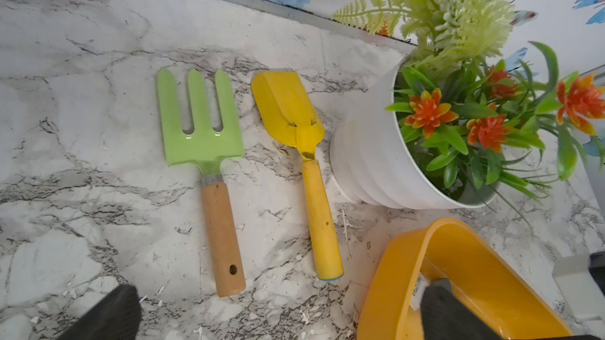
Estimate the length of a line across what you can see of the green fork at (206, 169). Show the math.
True size ≈ 18.9 cm
Edge pixels: (191, 70), (227, 296)
Size in the image = √((227 − 191)² + (296 − 70)²) = 229 px
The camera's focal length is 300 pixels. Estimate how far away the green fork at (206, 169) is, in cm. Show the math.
Depth = focal length × true size ÷ size in the image = 300 × 18.9 ÷ 229 = 24.8 cm
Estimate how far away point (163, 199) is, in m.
0.246
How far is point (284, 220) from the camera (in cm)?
28.5
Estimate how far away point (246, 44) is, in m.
0.331
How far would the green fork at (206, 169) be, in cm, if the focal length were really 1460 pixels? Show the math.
Depth = focal length × true size ÷ size in the image = 1460 × 18.9 ÷ 229 = 120.5 cm
